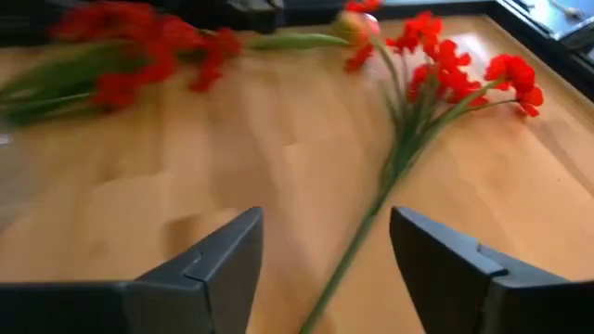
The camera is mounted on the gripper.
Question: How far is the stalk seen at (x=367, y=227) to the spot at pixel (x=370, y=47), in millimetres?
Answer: 194 millimetres

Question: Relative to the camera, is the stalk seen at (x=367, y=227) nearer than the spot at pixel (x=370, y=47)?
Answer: Yes

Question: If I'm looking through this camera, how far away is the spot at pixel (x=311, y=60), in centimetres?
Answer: 30.8 centimetres

